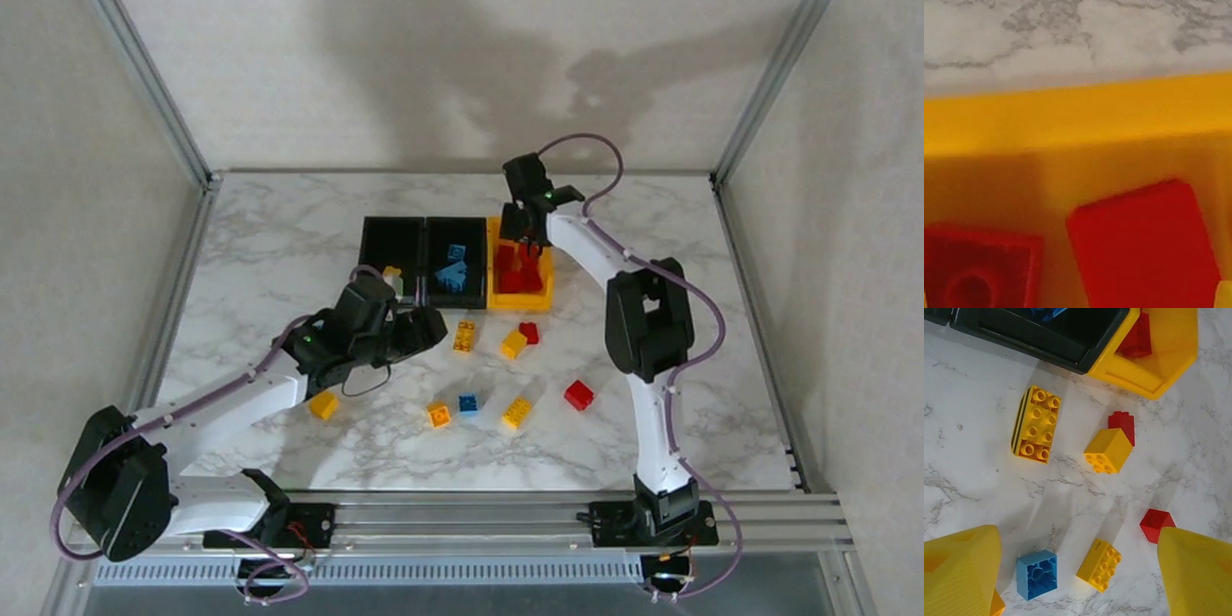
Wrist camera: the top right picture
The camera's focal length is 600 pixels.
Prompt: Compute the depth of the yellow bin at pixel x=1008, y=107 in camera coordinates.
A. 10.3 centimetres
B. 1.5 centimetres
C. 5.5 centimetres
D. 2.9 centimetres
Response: A.

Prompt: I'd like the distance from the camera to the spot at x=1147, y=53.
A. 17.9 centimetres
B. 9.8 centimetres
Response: A.

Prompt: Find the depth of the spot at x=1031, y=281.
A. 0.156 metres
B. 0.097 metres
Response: A.

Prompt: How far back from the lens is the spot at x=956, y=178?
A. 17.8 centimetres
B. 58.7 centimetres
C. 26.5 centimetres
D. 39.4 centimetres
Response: A.

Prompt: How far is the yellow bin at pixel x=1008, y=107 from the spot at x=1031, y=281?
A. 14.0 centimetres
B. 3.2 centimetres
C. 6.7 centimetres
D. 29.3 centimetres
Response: C.

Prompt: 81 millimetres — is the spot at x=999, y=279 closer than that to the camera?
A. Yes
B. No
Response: B.

